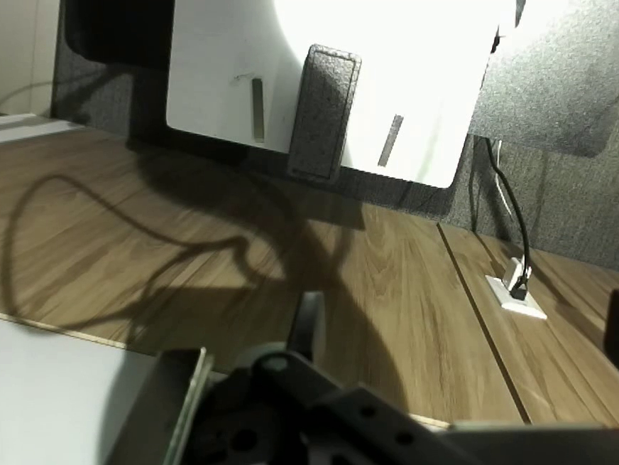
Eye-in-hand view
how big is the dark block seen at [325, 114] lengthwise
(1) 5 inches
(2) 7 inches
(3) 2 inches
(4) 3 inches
1

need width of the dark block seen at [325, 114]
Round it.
2 inches

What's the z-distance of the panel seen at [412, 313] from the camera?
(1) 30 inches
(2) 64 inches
1

